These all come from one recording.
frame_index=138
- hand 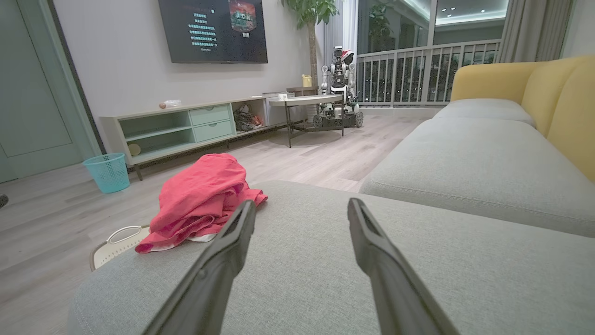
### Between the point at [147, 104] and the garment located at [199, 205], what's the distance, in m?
about 2.13m

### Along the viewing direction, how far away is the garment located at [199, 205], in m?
about 0.39m

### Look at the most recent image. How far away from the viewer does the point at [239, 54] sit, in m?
about 2.61m

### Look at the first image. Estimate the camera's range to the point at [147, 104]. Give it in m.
about 2.04m

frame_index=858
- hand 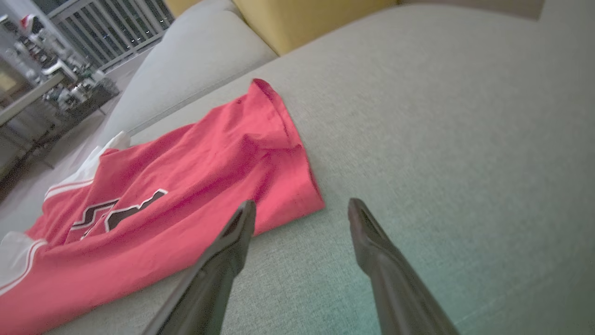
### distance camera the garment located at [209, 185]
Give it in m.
about 0.20m

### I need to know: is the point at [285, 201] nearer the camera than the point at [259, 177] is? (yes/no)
yes

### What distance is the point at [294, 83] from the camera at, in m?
about 0.32m

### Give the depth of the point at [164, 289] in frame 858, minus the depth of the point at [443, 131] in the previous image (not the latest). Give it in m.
-0.83m

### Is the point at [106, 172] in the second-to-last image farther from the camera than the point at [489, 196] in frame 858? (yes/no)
yes

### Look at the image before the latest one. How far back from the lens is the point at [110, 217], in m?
about 1.30m

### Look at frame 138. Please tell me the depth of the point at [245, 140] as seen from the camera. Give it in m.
about 2.91m

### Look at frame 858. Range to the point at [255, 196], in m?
about 0.19m

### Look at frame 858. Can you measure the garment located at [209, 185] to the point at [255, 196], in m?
about 0.04m

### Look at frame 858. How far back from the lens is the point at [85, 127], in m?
about 2.11m

